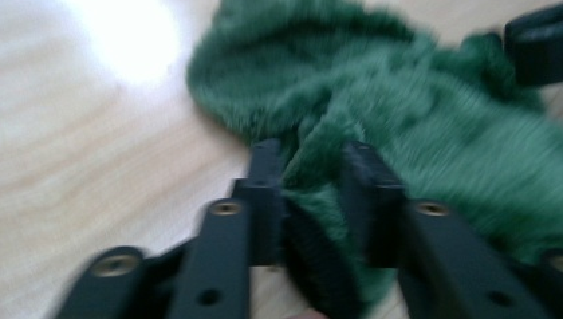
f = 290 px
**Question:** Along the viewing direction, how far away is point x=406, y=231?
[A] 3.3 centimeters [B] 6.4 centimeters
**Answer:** [B] 6.4 centimeters

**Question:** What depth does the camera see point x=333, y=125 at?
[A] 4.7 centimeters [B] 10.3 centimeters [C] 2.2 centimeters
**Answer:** [B] 10.3 centimeters

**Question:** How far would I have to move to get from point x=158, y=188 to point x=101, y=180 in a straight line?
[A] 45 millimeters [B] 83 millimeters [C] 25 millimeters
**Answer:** [C] 25 millimeters

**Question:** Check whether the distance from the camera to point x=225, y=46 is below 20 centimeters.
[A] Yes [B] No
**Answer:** [A] Yes

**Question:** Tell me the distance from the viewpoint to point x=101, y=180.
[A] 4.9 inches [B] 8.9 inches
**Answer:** [A] 4.9 inches

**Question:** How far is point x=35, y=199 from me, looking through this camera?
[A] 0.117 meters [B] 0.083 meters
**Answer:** [A] 0.117 meters

